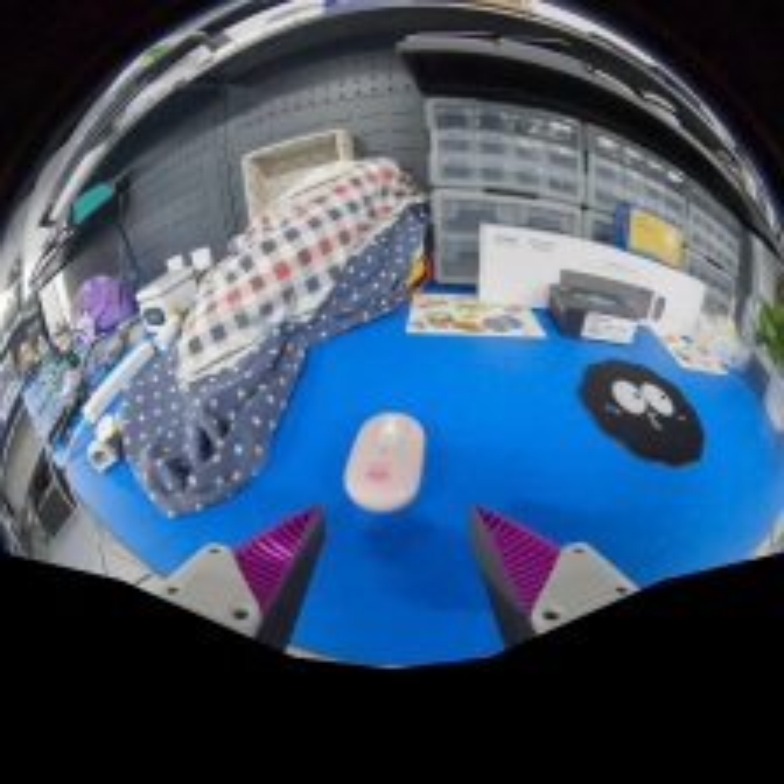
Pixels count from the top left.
Input: Guess how far the small pale mouse at (x=386, y=460) is from the lens. In cm, please. Number only.
Output: 23.1
Input: Could you tell me the width of the small pale mouse at (x=386, y=460) in cm? Number only.
Output: 5.8
